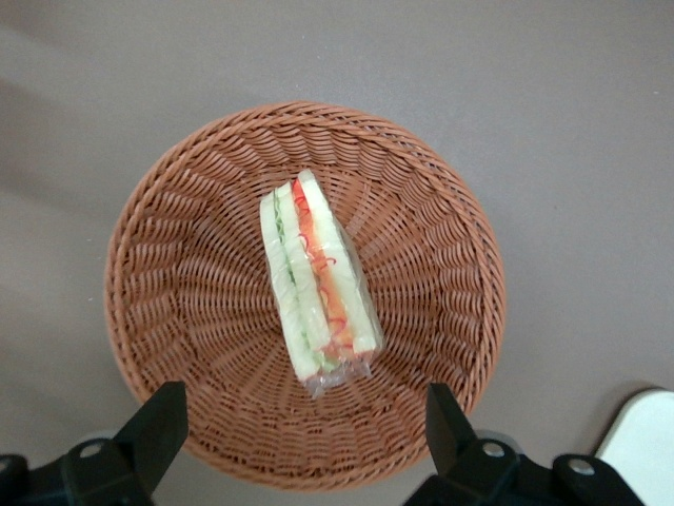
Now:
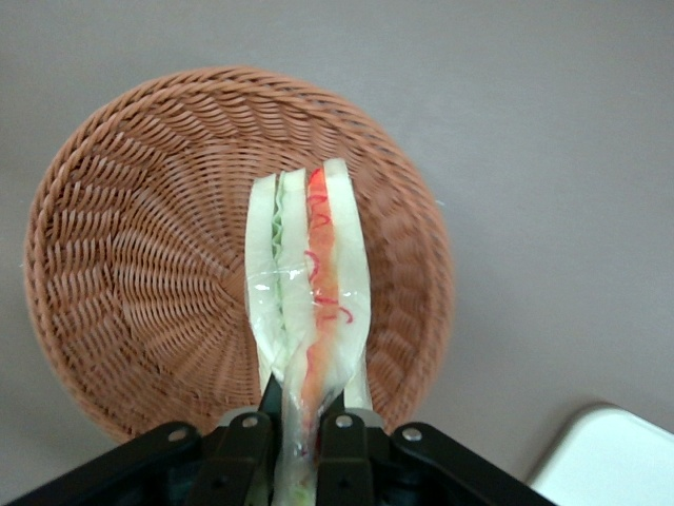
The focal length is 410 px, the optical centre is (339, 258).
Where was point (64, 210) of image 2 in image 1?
[138, 244]
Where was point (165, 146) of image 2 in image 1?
[224, 177]
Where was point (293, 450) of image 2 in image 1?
moved
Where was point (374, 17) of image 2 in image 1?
[405, 45]
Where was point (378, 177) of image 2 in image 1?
[426, 190]
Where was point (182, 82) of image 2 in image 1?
[244, 120]
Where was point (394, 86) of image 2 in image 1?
[428, 106]
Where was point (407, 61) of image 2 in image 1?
[438, 82]
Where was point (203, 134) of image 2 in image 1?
[258, 164]
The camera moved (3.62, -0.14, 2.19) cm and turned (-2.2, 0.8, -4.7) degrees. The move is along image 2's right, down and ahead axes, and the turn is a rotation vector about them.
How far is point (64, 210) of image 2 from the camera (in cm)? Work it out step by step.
Match in image 1: (138, 244)
Lens distortion: small
Without the rotation = (138, 244) rotated by (2.2, -0.8, 4.7) degrees = (133, 211)
Shift in x = 133 − 64 = 69 px
Pixels from centre = 133 − 339 = -206 px
Depth = (focal length × move right − pixels from centre × move ahead) / shift = (410 × 3.62 − (-206) × 2.19) / 69 = (1484.2 − (-451.14)) / 69 = 1935.34 / 69 = 28.0 cm
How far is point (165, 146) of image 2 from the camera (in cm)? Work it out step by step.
Match in image 1: (224, 177)
Lens distortion: small
Without the rotation = (224, 177) rotated by (2.2, -0.8, 4.7) degrees = (225, 151)
Shift in x = 225 − 165 = 60 px
Pixels from centre = 225 − 339 = -114 px
Depth = (focal length × move right − pixels from centre × move ahead) / shift = (410 × 3.62 − (-114) × 2.19) / 60 = (1484.2 − (-249.66)) / 60 = 1733.86 / 60 = 28.9 cm
